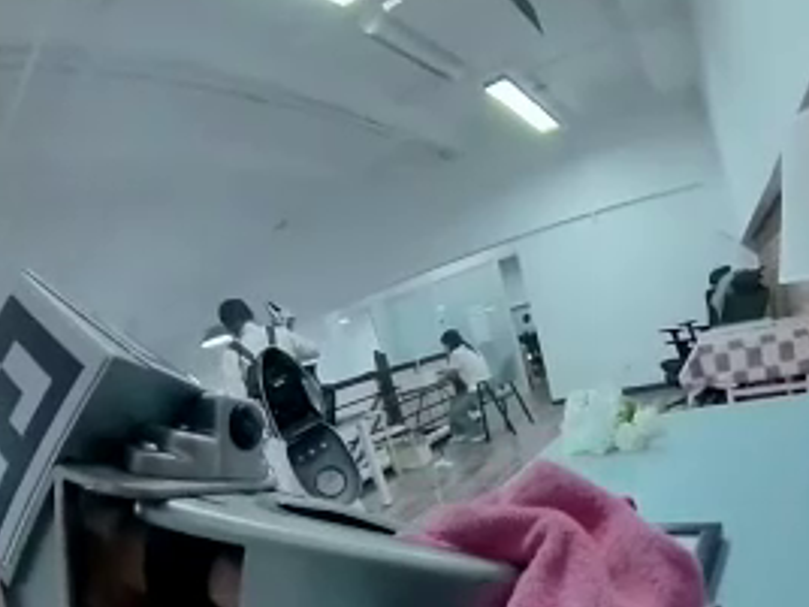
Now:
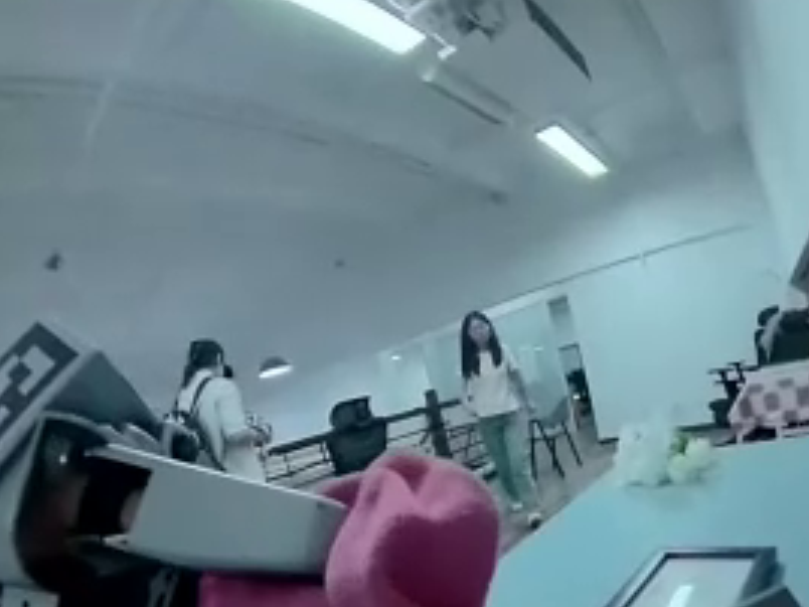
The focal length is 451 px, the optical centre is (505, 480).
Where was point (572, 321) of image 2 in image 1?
[522, 280]
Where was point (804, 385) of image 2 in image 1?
[754, 346]
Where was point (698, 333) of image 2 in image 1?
[650, 292]
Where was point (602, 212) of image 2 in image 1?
[552, 170]
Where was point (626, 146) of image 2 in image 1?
[578, 101]
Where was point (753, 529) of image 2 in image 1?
[699, 504]
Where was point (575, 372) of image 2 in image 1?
[526, 333]
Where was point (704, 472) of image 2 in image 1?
[651, 441]
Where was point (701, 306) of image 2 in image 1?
[653, 265]
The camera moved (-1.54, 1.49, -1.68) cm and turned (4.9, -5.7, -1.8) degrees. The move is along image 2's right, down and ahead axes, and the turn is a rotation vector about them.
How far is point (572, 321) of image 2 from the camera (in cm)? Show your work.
Match in image 1: (522, 280)
Lens distortion: too large to triangulate
Depth ~ 462.4 cm
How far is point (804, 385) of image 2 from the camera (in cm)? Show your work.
Match in image 1: (754, 346)
Lens distortion: too large to triangulate
Depth ~ 155.6 cm
